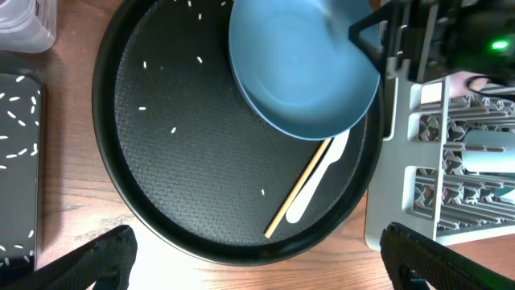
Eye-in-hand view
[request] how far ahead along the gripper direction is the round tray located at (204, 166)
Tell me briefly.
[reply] Something like 17.9 centimeters.
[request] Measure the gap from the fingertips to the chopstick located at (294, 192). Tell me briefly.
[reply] My estimate: 24.6 centimeters.
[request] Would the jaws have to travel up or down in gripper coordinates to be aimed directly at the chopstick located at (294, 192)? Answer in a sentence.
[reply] Move down.
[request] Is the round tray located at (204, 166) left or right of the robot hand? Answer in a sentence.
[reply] Pretty sure it's left.
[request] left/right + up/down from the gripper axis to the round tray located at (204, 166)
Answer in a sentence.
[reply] Shift 6.0 centimeters left and 7.6 centimeters down.
